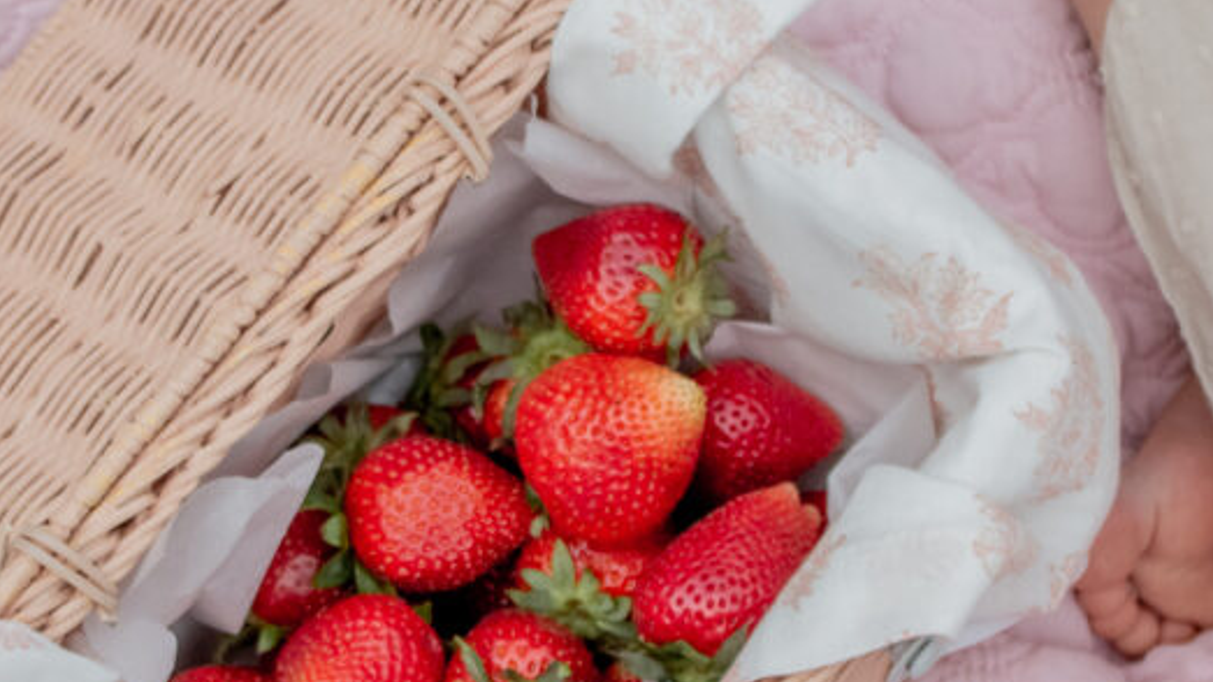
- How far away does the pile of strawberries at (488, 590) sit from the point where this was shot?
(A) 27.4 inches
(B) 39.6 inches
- (A) 27.4 inches
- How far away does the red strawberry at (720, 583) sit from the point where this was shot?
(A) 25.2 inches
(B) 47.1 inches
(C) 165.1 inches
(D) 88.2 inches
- (A) 25.2 inches
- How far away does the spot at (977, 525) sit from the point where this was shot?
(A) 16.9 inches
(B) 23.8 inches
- (B) 23.8 inches
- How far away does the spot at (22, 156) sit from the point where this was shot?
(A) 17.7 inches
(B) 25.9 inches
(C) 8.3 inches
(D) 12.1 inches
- (B) 25.9 inches
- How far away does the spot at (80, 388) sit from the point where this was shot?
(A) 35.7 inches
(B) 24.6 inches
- (B) 24.6 inches
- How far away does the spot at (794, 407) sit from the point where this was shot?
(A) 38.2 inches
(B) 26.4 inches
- (B) 26.4 inches
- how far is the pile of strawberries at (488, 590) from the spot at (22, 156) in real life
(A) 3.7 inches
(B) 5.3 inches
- (B) 5.3 inches
